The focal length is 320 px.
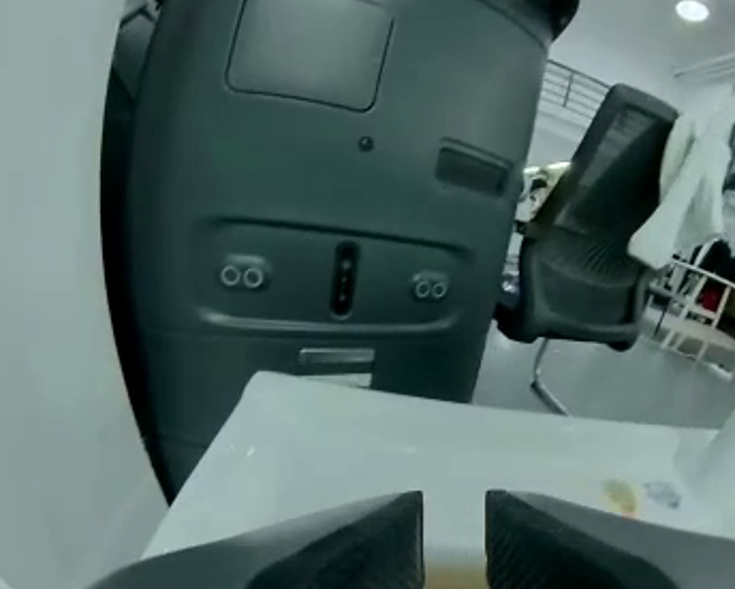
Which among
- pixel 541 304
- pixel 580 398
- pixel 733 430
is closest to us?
pixel 733 430

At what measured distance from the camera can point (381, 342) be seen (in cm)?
43.0

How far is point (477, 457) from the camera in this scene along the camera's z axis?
0.718ft

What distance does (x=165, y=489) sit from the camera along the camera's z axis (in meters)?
0.437

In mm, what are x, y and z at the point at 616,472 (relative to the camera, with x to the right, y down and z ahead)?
(209, 153, 198)

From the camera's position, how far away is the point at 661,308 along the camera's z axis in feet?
8.283

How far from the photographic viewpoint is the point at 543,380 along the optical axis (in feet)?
4.603

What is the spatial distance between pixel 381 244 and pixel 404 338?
0.134 m

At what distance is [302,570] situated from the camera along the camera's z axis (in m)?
0.050

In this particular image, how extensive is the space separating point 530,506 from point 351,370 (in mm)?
368

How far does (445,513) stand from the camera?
180mm

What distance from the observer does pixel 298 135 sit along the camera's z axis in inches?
13.21

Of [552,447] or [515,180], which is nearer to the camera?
[552,447]

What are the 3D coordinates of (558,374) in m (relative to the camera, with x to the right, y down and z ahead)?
(1.020, 0.422, 1.500)

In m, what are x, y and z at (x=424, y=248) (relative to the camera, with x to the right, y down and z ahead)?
(0.069, -0.058, 0.403)

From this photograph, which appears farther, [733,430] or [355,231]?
[355,231]

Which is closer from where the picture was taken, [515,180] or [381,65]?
[381,65]

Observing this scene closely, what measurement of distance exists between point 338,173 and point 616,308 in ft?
2.652

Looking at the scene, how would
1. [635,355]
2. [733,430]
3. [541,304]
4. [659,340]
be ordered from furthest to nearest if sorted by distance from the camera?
[659,340] → [635,355] → [541,304] → [733,430]

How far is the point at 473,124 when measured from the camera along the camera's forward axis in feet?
1.204

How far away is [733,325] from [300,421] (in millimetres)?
6142

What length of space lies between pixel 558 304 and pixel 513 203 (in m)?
0.380

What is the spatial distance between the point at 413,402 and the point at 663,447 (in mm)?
264
